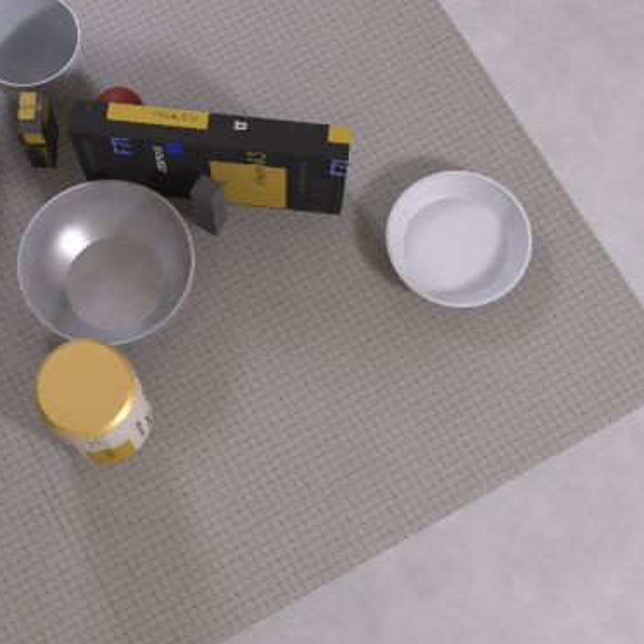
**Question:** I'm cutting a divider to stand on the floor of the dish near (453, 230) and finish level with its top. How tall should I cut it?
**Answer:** ~2 centimetres

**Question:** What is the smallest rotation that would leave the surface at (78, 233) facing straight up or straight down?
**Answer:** ~43 degrees

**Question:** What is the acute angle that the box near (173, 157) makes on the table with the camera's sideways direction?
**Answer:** ~6 degrees

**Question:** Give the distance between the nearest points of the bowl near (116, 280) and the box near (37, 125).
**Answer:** ~5 centimetres

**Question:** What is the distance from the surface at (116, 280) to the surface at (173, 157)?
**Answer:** ~12 centimetres

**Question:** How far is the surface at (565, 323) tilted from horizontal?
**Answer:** ~0 degrees

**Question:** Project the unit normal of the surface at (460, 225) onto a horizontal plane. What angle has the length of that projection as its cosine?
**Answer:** ~90 degrees

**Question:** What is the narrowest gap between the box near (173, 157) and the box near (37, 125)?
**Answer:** ~3 centimetres

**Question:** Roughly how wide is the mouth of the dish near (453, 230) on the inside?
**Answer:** ~12 centimetres

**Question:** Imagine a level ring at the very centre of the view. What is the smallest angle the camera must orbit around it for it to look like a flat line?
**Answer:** ~72 degrees

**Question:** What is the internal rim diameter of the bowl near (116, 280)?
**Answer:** ~14 centimetres

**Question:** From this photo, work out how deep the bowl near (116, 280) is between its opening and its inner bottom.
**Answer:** ~5 centimetres

